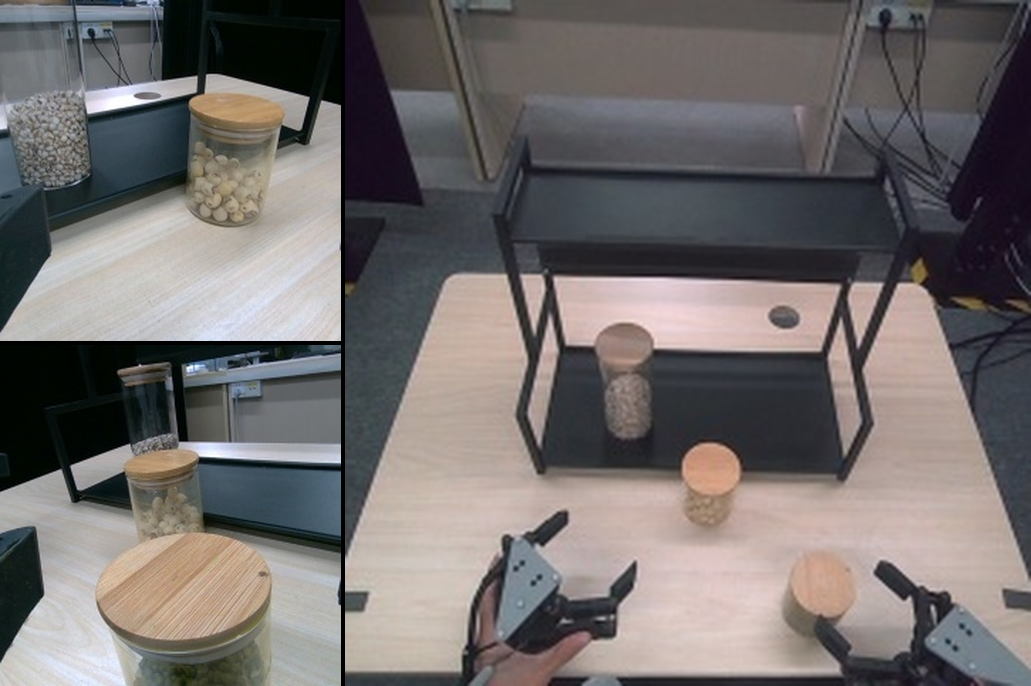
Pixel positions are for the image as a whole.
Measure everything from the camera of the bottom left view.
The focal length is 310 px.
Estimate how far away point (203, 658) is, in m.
0.11
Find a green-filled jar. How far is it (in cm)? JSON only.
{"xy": [183, 594], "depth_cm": 12.5}
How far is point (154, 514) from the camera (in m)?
0.30
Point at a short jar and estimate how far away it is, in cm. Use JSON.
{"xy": [165, 494], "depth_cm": 28.7}
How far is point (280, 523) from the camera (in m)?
0.34
